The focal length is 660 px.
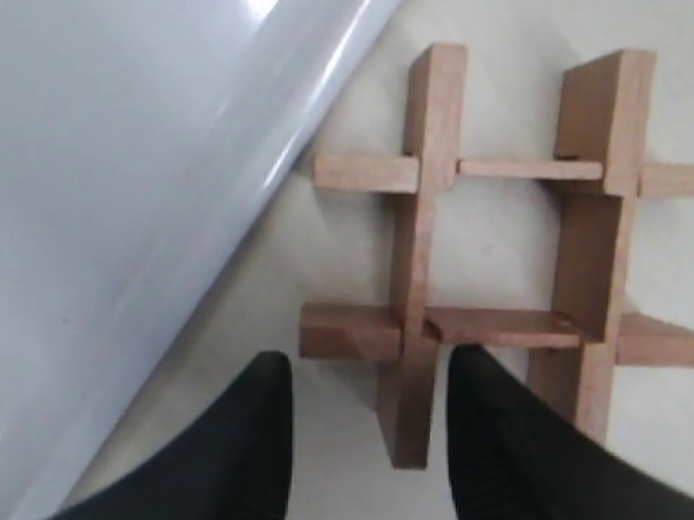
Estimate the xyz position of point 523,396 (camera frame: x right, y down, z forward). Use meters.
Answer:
(0.025, 0.020, 0.096)

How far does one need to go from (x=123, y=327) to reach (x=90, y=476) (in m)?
0.03

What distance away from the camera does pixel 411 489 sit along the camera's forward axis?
5.81 inches

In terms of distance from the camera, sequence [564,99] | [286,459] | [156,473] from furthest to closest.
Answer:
[564,99], [286,459], [156,473]

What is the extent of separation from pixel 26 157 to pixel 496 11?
0.10 m

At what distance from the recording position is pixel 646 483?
73mm

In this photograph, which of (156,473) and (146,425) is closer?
(156,473)

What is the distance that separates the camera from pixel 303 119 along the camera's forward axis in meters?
0.13

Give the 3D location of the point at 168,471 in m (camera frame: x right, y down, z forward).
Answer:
(-0.021, 0.024, 0.077)

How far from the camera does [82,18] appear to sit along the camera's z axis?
0.13 metres

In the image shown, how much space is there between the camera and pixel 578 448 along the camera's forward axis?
0.08 m

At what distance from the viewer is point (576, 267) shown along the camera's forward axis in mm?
136

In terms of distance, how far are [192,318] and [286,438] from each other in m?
0.04

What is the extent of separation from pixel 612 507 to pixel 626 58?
0.08 metres

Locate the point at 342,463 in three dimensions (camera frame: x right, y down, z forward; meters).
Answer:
(-0.001, 0.044, 0.145)

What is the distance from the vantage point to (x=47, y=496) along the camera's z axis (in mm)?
132

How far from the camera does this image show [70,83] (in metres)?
0.13

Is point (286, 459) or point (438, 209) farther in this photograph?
point (438, 209)

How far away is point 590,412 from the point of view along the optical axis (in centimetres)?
12.6

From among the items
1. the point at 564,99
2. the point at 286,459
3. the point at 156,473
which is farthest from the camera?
the point at 564,99

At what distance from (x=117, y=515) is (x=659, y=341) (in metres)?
0.10

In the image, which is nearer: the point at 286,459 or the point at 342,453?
the point at 286,459

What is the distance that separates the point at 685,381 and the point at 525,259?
47mm
